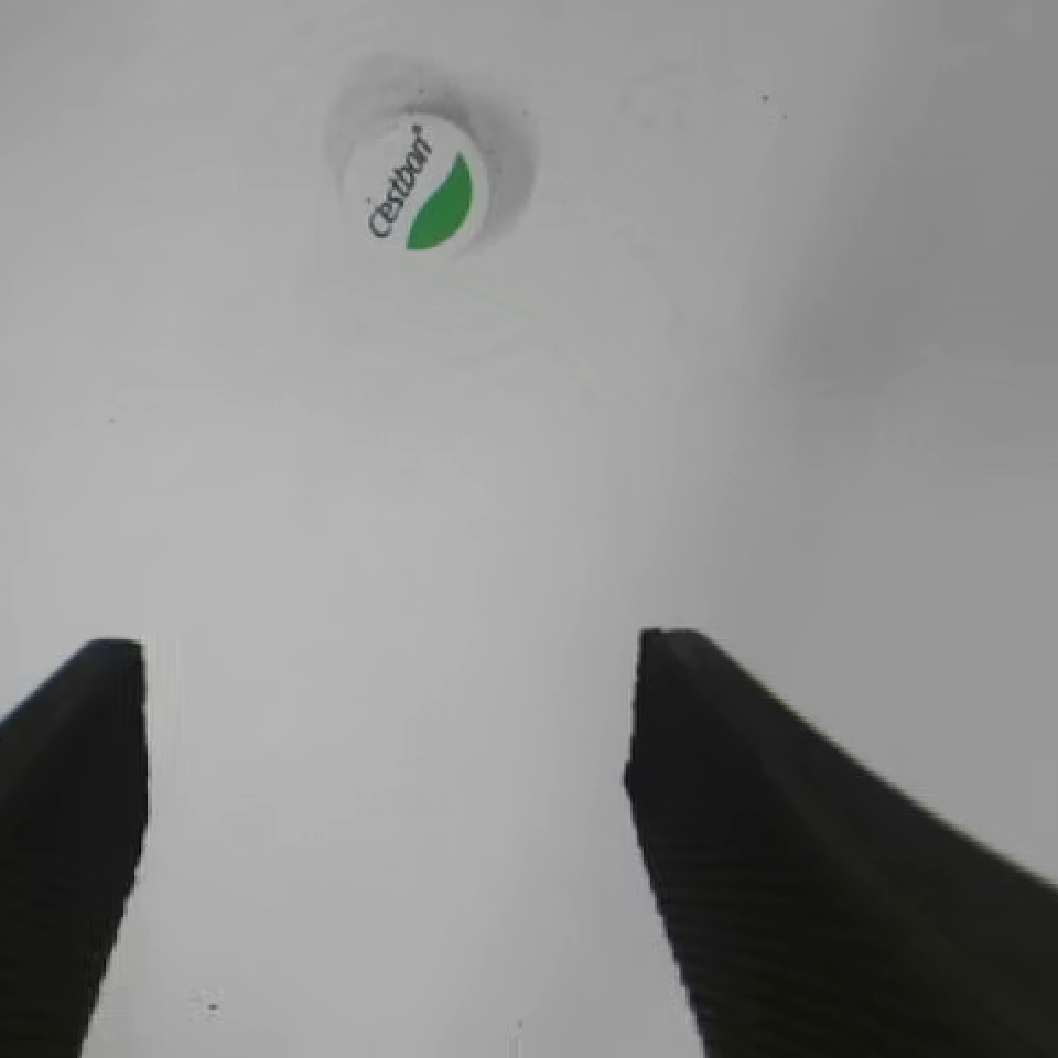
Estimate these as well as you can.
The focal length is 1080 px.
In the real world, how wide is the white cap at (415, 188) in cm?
approximately 3.0 centimetres
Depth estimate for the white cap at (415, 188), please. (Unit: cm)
approximately 21.7 centimetres
